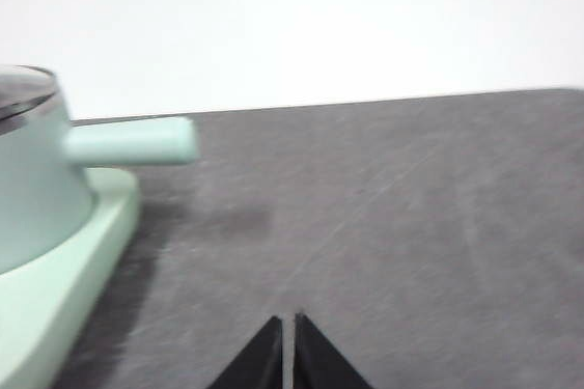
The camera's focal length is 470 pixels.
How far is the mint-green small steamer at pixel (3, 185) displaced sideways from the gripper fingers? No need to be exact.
16 cm left

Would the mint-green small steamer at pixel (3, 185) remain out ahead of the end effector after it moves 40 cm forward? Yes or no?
No

